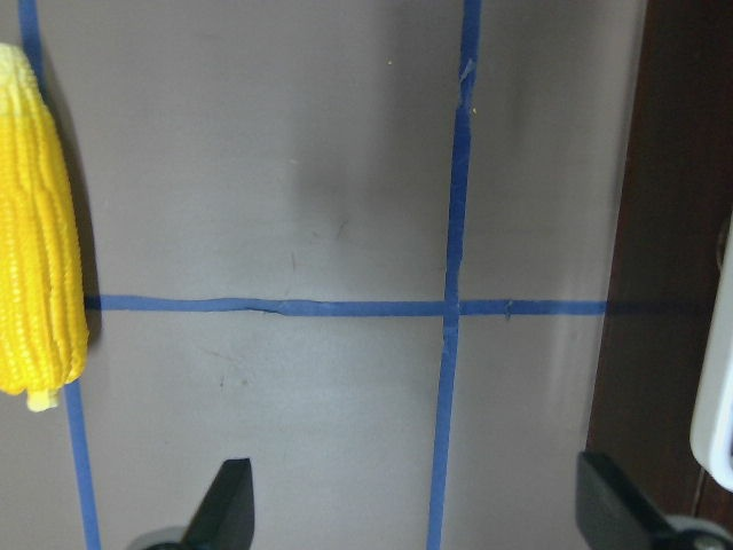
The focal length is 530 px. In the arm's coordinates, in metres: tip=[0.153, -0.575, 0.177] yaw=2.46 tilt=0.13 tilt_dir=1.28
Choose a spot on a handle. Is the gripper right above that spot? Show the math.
Handle: at (711, 435)
Going straight down, the gripper lands at: (376, 301)
Gap right in the image ~ 0.113 m
Gap up in the image ~ -0.011 m
Image right, in the arm's axes = (cos(yaw), sin(yaw)) = (cos(2.46), sin(2.46)) = (-0.777, 0.630)
Image up, in the arm's axes = (-sin(yaw), cos(yaw)) = (-0.630, -0.777)
Move = gap right * image right + gap up * image up = 0.113 * (-0.777, 0.630) + (-0.011) * (-0.630, -0.777) = (-0.081, 0.080) m
Target = tip + move = (0.153, -0.575) + (-0.081, 0.080) = (0.072, -0.495) m
Distance to move = sqrt((-0.081)**2 + 0.080**2) = 0.114 m
Lined up (within 0.02 m)? 0.114 >= 0.02, so no
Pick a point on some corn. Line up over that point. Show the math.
Corn: at (44, 332)
Going straight down, the gripper lands at: (376, 301)
Gap right in the image ~ -0.181 m
Gap up in the image ~ 0.004 m
Image right, in the arm's axes = (cos(yaw), sin(yaw)) = (cos(2.46), sin(2.46)) = (-0.777, 0.630)
Image up, in the arm's axes = (-sin(yaw), cos(yaw)) = (-0.630, -0.777)
Move = gap right * image right + gap up * image up = -0.181 * (-0.777, 0.630) + 0.004 * (-0.630, -0.777) = (0.138, -0.117) m
Target = tip + move = (0.153, -0.575) + (0.138, -0.117) = (0.291, -0.692) m
Distance to move = sqrt(0.138**2 + (-0.117)**2) = 0.181 m
Lined up to begin with (within 0.02 m)? 0.181 >= 0.02, so no
